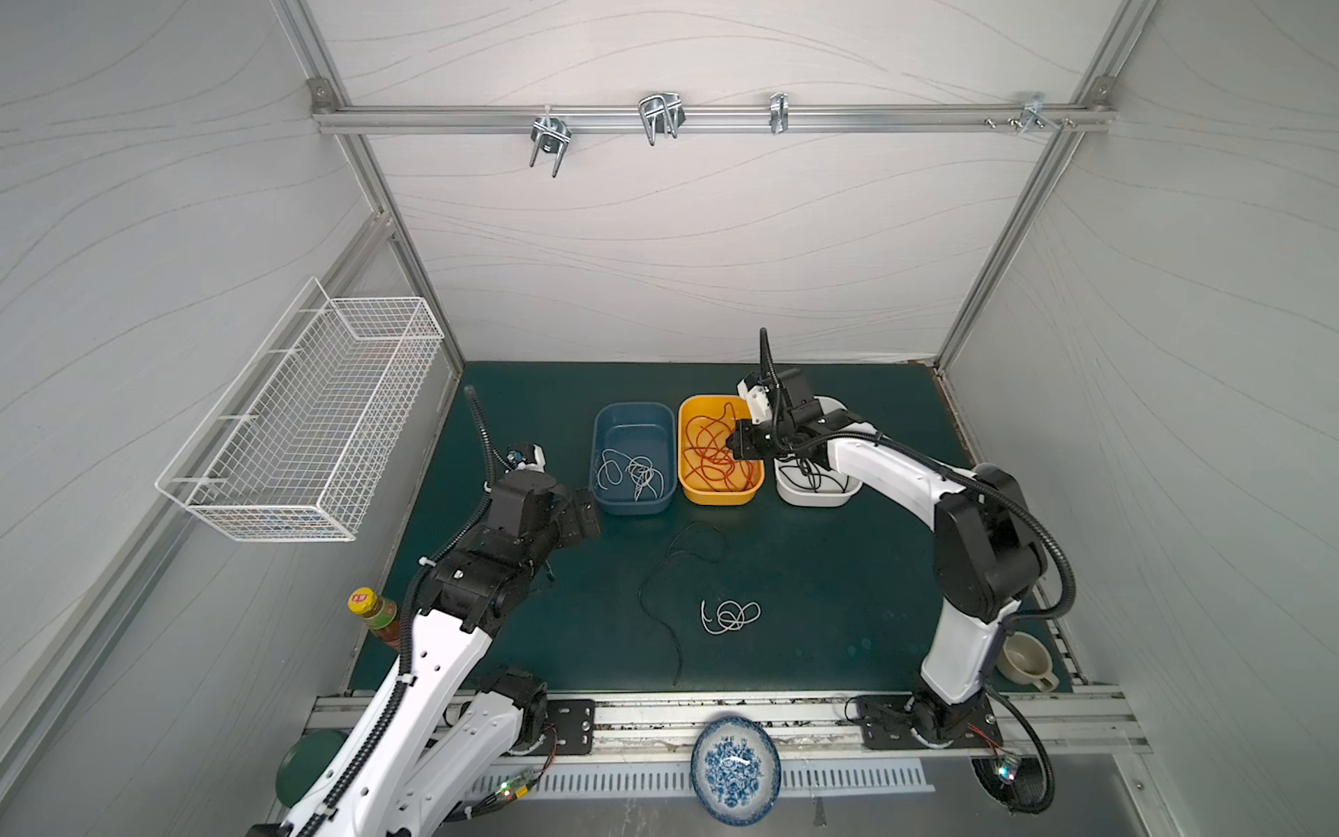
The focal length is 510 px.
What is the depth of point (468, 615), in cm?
47.3
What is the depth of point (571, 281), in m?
1.086
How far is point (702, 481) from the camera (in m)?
0.998
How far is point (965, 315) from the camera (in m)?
1.143
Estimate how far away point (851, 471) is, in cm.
63.7
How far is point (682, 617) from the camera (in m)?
0.855
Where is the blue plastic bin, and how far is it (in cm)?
(633, 450), 106.2 cm
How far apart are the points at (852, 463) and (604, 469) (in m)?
0.536
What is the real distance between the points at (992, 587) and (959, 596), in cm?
3.2
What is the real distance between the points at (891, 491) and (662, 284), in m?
0.693
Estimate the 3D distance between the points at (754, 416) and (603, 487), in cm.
34.9
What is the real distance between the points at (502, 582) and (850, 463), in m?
0.425
